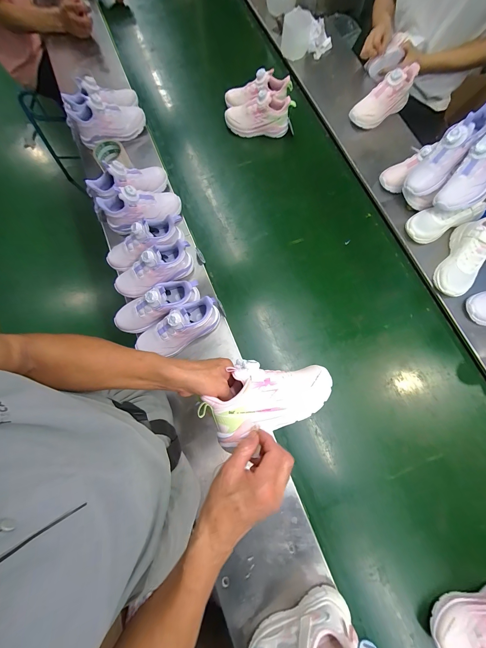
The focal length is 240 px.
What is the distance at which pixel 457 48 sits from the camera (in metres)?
0.843

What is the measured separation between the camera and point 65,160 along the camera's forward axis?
1770 mm

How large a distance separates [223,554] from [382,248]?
83.5 cm

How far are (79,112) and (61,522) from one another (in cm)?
106.0

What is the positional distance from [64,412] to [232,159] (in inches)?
35.19

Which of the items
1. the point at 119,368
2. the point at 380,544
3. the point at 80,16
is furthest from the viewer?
the point at 80,16

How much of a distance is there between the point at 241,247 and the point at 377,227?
43.6 cm

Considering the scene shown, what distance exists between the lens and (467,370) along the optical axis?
2.133 feet

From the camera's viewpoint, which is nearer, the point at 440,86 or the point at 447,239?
the point at 447,239

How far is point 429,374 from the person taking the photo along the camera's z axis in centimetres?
65.1

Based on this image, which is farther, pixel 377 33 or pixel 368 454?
pixel 377 33

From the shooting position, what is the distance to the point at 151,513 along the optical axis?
1.066 ft

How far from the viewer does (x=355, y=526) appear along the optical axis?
0.573 meters

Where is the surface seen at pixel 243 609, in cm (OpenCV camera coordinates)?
(0.1, 61.1, 52.2)

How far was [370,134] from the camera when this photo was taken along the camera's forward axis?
2.775ft

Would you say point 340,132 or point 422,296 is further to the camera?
point 340,132

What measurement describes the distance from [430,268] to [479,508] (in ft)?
2.048

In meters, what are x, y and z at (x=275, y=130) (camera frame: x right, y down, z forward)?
(0.113, -0.670, 0.846)

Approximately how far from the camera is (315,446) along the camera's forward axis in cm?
61.6

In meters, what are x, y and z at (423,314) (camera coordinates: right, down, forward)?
(0.512, -0.026, 0.693)

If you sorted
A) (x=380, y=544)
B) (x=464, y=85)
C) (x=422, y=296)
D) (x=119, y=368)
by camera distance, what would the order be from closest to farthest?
(x=119, y=368) < (x=380, y=544) < (x=422, y=296) < (x=464, y=85)

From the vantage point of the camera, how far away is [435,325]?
2.235ft

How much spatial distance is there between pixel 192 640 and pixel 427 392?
26.81 inches
